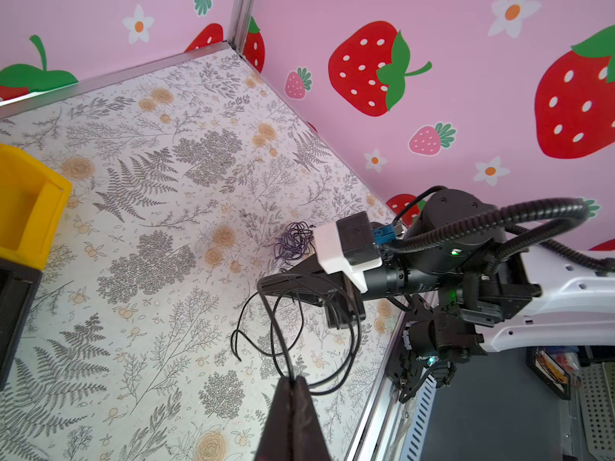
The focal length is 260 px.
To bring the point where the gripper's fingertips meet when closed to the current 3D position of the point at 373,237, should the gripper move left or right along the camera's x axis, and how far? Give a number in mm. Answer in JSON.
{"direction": "right", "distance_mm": 56}

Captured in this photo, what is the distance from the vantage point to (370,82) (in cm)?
60.9

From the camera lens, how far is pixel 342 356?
0.46 meters

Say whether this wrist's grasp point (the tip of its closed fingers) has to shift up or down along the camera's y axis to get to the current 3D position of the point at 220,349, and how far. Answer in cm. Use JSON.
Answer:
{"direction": "down", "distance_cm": 11.3}

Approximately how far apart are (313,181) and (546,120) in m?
0.43

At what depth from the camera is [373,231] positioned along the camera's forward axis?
0.21m

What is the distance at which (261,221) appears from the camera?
49.9 cm

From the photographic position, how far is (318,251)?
20.5 centimetres

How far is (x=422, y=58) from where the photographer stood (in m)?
0.54

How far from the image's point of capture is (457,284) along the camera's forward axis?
0.29 m

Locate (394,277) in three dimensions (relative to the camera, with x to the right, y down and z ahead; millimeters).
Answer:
(92, 48, 281)

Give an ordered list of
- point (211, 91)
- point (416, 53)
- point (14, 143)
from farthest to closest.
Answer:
point (211, 91) > point (416, 53) > point (14, 143)

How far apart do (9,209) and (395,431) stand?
0.67 m

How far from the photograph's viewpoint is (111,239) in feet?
1.19

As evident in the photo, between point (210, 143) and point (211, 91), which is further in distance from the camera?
point (211, 91)

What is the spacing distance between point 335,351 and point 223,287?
0.23m

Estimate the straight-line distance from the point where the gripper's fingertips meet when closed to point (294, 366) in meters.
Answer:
0.36

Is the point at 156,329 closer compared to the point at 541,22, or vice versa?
the point at 156,329

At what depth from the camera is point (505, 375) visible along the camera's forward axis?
63.3 centimetres

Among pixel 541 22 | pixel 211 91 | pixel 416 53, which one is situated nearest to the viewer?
pixel 541 22

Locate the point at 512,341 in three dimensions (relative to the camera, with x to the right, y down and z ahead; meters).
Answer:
(0.304, 0.155, 0.396)

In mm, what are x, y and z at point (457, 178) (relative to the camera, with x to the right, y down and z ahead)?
(349, -112, 628)

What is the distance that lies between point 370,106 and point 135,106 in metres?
0.50

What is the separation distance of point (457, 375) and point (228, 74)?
2.718ft

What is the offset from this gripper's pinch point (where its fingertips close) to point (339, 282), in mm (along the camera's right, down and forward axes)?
(38, -5, 172)

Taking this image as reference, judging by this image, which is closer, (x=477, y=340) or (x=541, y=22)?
(x=477, y=340)

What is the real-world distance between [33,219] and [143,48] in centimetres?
40.3
